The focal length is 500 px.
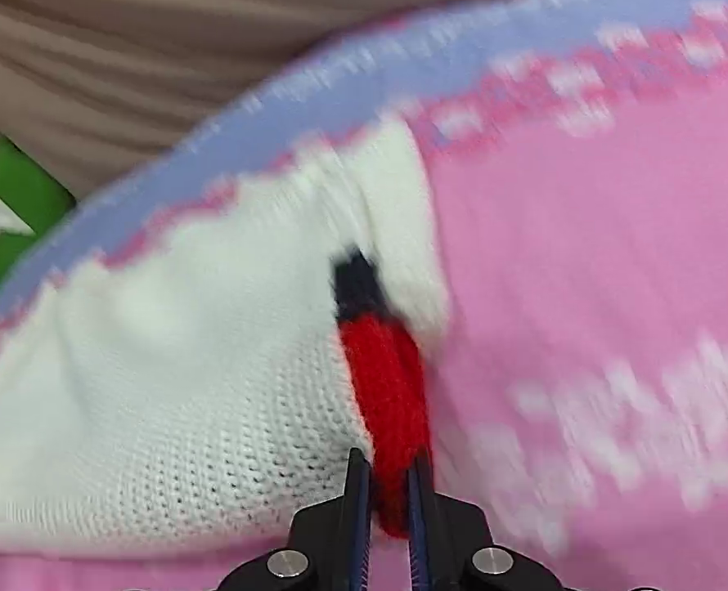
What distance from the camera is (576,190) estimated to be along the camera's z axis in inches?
9.58

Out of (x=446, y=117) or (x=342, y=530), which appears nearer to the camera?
(x=342, y=530)

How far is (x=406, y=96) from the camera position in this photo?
16.43 inches

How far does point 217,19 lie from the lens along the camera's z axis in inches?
22.60

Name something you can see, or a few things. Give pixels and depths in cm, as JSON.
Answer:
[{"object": "pink floral bedspread", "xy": [714, 297], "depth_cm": 16.7}]

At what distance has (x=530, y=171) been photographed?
0.888 feet

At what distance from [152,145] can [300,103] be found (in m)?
0.376

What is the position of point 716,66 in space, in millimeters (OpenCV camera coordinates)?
(240, -167, 264)

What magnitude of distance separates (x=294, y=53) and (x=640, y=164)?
0.557 meters

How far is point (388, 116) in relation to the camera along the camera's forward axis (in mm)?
405

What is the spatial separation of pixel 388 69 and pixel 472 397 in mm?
386

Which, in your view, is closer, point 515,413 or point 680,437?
point 680,437

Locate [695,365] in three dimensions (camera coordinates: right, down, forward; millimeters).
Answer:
(120, 23, 154)

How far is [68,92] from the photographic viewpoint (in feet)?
2.169

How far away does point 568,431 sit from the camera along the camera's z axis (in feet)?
0.537

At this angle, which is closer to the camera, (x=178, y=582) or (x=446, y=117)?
(x=178, y=582)

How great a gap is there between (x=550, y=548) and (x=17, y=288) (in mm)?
815

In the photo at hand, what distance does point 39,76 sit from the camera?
0.628 metres
